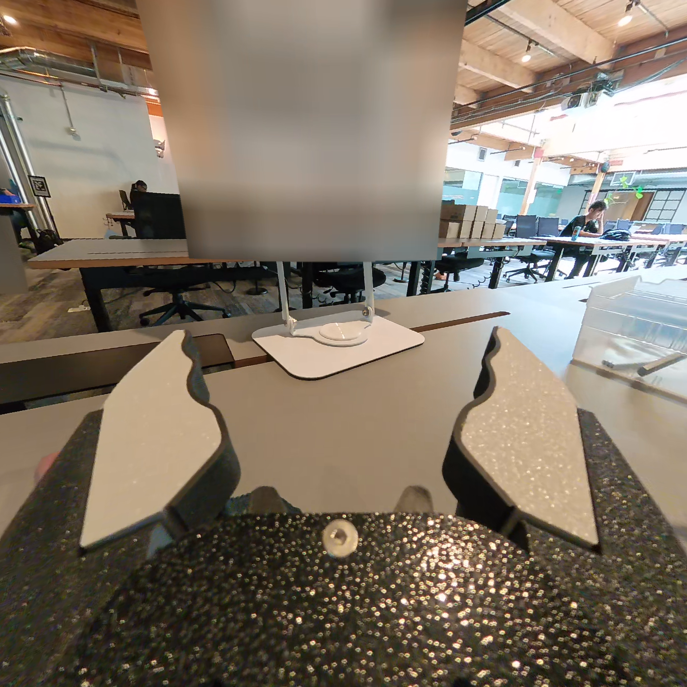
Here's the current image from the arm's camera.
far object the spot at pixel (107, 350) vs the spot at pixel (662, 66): The spot at pixel (662, 66).
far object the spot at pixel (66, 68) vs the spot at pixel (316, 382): The spot at pixel (66, 68).
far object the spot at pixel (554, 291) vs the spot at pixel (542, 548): The spot at pixel (554, 291).
